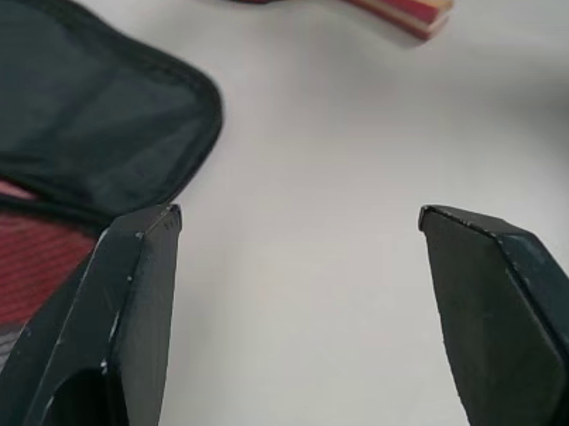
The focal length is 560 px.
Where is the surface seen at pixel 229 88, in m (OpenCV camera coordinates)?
(-0.033, -0.075, 0.328)

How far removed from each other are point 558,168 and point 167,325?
269 millimetres

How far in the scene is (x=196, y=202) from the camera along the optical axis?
274 mm

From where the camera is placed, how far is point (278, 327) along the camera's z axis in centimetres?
23.4

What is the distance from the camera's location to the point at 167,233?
91mm

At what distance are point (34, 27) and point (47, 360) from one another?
33.0cm

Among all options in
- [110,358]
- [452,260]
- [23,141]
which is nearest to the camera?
[110,358]

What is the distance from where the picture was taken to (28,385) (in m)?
0.06

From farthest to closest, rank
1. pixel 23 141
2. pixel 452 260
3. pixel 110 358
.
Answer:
1. pixel 23 141
2. pixel 452 260
3. pixel 110 358

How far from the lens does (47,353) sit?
0.205 ft

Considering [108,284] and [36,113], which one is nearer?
[108,284]

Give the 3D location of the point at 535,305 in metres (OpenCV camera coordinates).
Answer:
(0.030, 0.011, 0.069)

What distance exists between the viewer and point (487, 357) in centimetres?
8.0

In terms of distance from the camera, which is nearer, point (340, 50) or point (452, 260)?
point (452, 260)

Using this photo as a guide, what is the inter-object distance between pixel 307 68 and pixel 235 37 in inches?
2.19

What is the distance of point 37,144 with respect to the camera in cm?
27.5

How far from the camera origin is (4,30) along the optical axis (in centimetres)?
33.0

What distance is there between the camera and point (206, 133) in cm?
28.8

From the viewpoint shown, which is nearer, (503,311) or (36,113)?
(503,311)

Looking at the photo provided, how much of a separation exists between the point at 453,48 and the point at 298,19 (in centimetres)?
10.5

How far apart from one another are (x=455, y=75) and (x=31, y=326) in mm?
323

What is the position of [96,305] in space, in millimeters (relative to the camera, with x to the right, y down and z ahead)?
(-23, 11, 67)
